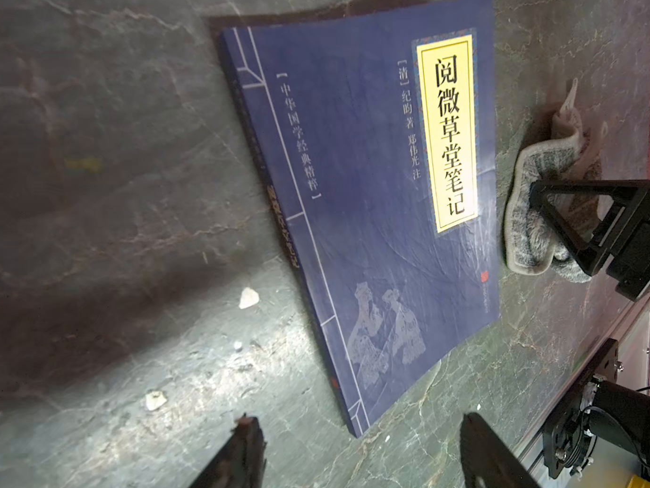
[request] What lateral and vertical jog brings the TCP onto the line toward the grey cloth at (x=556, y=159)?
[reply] Jog 0.159 metres to the right and 0.033 metres up.
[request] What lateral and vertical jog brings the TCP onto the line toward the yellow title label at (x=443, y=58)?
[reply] Jog 0.042 metres to the right and 0.097 metres up.
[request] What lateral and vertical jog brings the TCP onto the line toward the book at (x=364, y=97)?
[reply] Jog 0.001 metres to the right and 0.080 metres up.
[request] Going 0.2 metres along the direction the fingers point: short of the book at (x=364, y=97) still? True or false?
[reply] False.
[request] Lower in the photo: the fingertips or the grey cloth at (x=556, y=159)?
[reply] In the photo, the fingertips appear lower than the grey cloth at (x=556, y=159).
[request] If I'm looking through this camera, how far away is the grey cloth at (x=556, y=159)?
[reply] Maybe 0.260 metres.
